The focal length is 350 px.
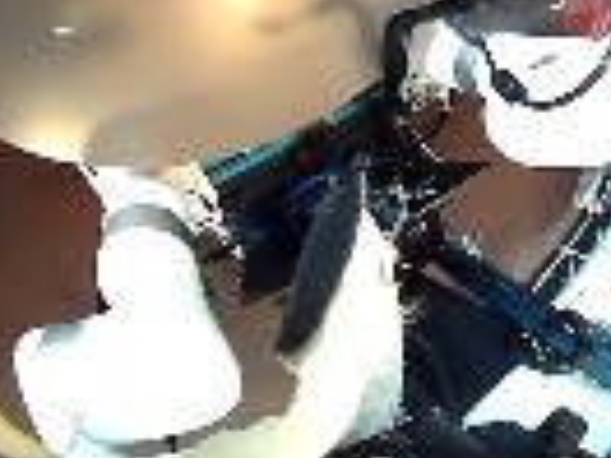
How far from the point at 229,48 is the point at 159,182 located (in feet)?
0.56

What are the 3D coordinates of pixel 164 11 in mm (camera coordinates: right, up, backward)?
(-151, 185, -301)

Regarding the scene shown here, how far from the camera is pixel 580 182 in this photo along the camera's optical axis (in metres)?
2.55

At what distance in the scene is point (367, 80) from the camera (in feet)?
1.36

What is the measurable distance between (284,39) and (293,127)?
106 millimetres

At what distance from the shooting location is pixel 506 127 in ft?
0.96

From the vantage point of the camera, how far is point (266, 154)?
0.52 metres

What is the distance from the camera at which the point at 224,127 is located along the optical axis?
1.291ft

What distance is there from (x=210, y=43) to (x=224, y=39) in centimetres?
1.5

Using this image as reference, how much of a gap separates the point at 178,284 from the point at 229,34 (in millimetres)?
237

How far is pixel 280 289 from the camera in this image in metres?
0.43

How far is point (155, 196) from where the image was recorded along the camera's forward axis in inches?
15.39

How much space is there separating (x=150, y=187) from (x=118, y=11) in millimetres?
181

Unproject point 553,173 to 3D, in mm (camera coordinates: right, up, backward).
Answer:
(1766, 251, -2210)

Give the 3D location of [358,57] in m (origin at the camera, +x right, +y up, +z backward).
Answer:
(0.057, 0.201, -0.392)

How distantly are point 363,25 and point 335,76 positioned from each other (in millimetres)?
71

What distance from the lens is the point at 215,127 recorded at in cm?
39.0

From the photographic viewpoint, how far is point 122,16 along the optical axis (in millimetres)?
294
